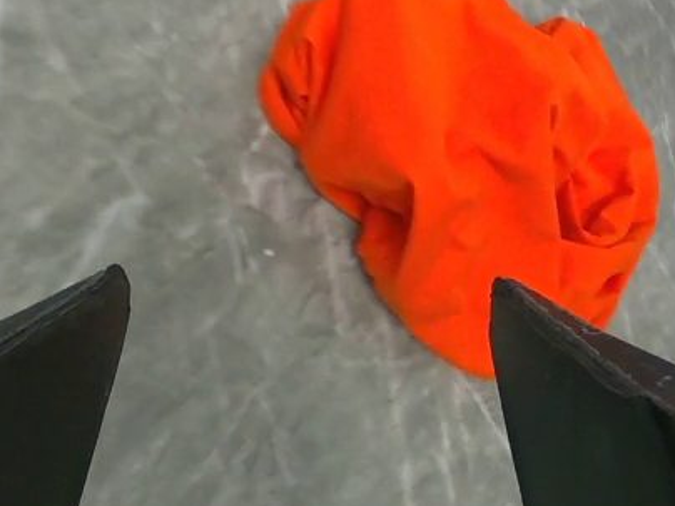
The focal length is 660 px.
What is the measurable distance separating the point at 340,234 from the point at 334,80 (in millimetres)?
87

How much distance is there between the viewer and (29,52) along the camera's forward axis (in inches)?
11.46

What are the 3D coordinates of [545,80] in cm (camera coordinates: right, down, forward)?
(10.6, -8.8, 32.9)

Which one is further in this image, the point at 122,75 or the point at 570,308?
the point at 570,308

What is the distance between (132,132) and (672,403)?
0.28 meters

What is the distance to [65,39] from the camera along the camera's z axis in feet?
0.99

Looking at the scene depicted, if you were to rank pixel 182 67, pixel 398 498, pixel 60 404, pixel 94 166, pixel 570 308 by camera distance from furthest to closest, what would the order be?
pixel 570 308, pixel 398 498, pixel 182 67, pixel 94 166, pixel 60 404

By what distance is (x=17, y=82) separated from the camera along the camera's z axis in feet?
0.94

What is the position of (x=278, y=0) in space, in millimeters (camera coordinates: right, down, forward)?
(-34, -143, 362)

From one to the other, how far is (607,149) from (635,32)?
180 millimetres

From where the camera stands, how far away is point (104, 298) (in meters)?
0.14

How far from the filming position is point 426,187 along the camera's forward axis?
29.9cm

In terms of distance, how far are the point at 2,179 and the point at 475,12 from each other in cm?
24.5

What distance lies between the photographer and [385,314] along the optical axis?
36.7 cm

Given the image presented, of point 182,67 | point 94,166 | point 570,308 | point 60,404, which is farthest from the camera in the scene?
point 570,308

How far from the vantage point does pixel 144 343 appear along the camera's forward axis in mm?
300

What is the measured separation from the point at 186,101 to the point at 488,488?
0.28 metres

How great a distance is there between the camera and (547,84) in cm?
32.9

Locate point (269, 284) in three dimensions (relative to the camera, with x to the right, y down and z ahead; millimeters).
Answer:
(-34, 16, 335)

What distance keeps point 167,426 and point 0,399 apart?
21.5 cm

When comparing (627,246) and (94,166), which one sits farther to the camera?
(627,246)

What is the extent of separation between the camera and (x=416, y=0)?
1.037 feet

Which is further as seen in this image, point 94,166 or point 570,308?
point 570,308
